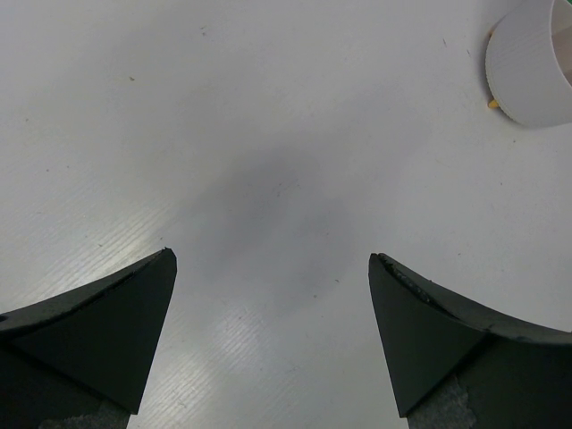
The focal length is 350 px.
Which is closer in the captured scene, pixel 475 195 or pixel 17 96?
pixel 17 96

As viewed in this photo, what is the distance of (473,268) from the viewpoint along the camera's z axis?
414 mm

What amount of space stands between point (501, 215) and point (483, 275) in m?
0.078

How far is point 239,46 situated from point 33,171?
21.6 cm

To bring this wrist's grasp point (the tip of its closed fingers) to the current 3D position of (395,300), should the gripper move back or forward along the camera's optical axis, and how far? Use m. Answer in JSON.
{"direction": "back", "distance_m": 0.034}

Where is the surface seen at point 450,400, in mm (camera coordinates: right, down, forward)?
(37, 41, 78)

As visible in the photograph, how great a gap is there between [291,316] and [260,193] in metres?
0.127

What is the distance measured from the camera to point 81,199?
0.300 meters

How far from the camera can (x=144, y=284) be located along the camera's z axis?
0.119 metres

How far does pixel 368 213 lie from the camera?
0.376 m

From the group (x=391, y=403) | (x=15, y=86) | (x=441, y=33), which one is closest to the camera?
(x=15, y=86)

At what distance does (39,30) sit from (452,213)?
1.464ft

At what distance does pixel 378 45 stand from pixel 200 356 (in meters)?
0.372

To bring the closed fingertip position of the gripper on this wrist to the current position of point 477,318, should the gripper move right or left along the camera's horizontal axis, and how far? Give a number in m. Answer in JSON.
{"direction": "right", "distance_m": 0.050}

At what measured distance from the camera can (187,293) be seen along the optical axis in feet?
1.060

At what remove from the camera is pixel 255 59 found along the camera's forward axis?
344 millimetres

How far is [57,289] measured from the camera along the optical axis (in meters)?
0.294

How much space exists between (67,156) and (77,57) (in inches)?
3.43

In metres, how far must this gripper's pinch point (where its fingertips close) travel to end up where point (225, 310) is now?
0.203

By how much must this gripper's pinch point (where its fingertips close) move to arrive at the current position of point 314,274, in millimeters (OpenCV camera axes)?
(36, 42, 209)

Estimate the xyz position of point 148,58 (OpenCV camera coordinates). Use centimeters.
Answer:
(-12.4, -14.4, 31.7)

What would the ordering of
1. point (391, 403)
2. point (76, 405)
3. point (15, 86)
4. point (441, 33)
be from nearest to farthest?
1. point (76, 405)
2. point (15, 86)
3. point (391, 403)
4. point (441, 33)

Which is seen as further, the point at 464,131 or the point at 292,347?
the point at 464,131

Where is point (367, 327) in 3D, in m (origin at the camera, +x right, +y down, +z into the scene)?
(0.089, 0.119, 0.374)

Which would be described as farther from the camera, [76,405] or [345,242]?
[345,242]

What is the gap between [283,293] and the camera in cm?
34.9

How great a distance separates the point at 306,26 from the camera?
14.16 inches
